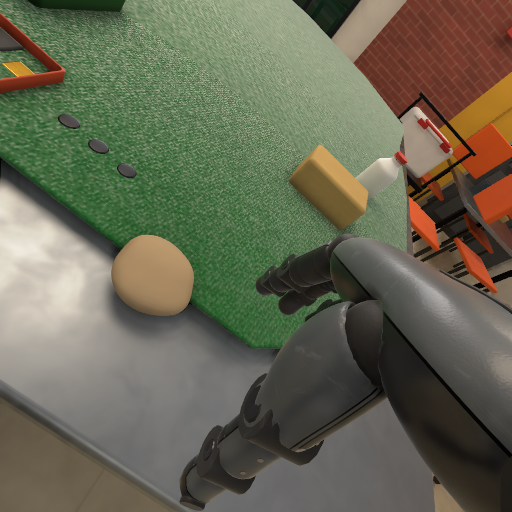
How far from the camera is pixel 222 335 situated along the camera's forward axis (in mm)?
504

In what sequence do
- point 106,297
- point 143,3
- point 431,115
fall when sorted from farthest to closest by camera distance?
point 431,115, point 143,3, point 106,297

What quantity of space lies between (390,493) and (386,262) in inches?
25.99

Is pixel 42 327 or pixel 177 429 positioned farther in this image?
pixel 177 429

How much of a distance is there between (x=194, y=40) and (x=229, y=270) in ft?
2.783

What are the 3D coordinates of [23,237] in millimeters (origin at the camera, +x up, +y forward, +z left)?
(25, 399, 315)

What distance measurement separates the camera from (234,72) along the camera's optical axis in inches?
39.94

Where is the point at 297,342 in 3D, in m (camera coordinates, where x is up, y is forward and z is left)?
(-0.027, 0.091, -0.013)

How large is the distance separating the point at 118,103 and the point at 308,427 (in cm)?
68.4

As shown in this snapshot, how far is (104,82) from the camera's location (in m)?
0.599

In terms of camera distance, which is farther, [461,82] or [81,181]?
[461,82]

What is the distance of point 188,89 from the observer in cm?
77.9

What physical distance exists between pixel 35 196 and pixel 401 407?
53.1cm

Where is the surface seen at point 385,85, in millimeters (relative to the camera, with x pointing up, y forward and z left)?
(2277, 3932, -1730)

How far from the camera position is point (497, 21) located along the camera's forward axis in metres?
3.250

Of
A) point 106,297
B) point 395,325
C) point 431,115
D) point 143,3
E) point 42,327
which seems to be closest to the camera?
point 395,325

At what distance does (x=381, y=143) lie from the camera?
178.0 cm

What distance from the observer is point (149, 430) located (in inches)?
14.66

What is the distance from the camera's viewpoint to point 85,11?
68.4 cm

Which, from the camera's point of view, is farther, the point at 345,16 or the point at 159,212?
the point at 345,16

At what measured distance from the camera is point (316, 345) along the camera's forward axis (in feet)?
0.280

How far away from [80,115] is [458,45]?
4.575m

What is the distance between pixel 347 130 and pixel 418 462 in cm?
137.6
